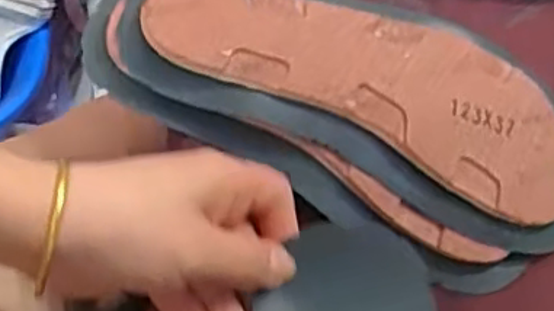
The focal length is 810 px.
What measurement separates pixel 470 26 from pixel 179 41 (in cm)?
16.3

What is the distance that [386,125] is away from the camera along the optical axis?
0.393m

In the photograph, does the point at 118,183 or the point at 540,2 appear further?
the point at 540,2

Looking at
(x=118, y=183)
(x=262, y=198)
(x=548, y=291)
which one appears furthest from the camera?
(x=548, y=291)

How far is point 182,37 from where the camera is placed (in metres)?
0.401

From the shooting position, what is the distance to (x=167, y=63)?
1.321ft

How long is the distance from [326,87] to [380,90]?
27 millimetres

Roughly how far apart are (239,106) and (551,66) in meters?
0.179

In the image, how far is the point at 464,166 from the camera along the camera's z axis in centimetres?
39.3

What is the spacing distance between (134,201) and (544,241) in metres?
0.207

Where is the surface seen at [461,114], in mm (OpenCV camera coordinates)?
(92, -21, 401)

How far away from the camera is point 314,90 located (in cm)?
39.8

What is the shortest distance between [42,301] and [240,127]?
173 mm

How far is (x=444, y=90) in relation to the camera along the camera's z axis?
0.402 metres

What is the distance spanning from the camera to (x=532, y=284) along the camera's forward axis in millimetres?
402

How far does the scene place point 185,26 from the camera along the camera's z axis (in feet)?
1.320

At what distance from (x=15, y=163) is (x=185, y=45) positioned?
4.55 inches

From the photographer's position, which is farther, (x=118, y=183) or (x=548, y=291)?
(x=548, y=291)

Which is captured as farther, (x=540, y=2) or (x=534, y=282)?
(x=540, y=2)

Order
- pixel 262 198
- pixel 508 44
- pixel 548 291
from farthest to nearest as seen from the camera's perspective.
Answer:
1. pixel 508 44
2. pixel 548 291
3. pixel 262 198

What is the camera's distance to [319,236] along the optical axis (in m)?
0.376

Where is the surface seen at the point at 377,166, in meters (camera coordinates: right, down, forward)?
(0.049, 0.005, 0.395)

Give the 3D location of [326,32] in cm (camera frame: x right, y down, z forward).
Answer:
(2.5, -6.3, 41.4)
